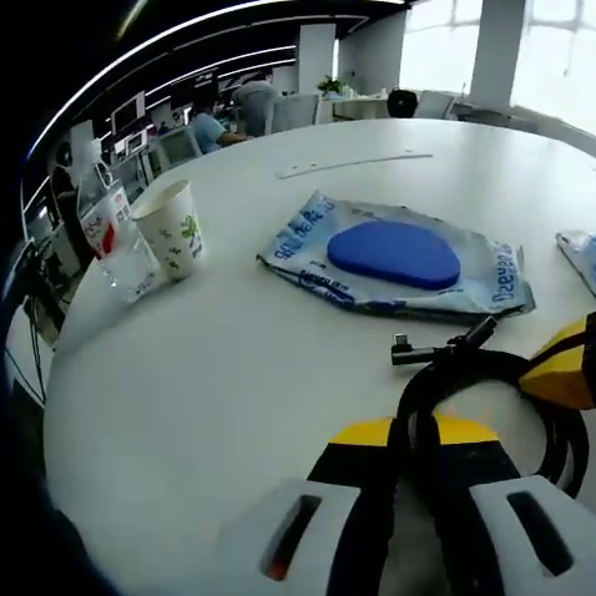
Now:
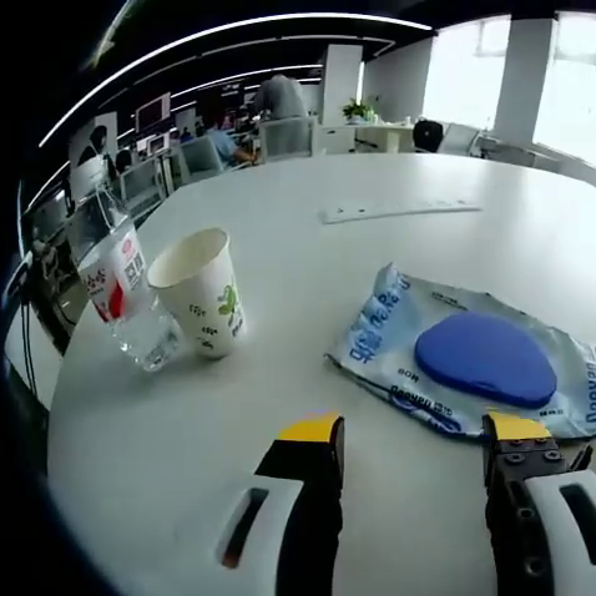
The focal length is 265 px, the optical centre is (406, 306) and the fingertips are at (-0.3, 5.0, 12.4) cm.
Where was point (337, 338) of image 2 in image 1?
[268, 246]
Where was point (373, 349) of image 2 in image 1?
[294, 250]
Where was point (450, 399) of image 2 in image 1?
[352, 281]
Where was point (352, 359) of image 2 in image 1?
[276, 258]
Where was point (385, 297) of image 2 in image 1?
[309, 214]
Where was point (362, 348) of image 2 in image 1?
[285, 250]
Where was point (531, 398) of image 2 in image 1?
[431, 278]
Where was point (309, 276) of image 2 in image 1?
[259, 214]
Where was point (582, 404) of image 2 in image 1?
[490, 288]
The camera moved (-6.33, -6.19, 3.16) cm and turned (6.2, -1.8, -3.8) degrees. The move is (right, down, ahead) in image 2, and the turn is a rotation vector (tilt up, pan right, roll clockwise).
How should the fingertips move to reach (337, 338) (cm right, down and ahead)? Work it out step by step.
In image 1: (268, 246)
Lens distortion: too large to triangulate
Estimated depth: about 20.0 cm
Right of the camera: about -5.4 cm
Down from the camera: about 2.5 cm
Offset = (right, down, depth) - fingertips = (-5.4, 2.5, 20.0) - (-0.3, 5.0, 12.4) = (-5.1, -2.5, 7.6) cm
If I closed now, would that point be between the fingertips? no
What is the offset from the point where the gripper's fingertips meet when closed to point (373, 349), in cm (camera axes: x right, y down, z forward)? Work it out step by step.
In image 1: (294, 250)
Lens distortion: too large to triangulate
Estimated depth: about 18.6 cm
Right of the camera = (x - centre x) * depth / focal length = (373 - 406) * 18.6 / 265 = -2.3 cm
Down from the camera = (y - centre y) * depth / focal length = (349 - 306) * 18.6 / 265 = 3.0 cm
Offset = (right, down, depth) - fingertips = (-2.3, 3.0, 18.6) - (-0.3, 5.0, 12.4) = (-2.0, -2.0, 6.2) cm
If I closed now, would that point be between the fingertips? no
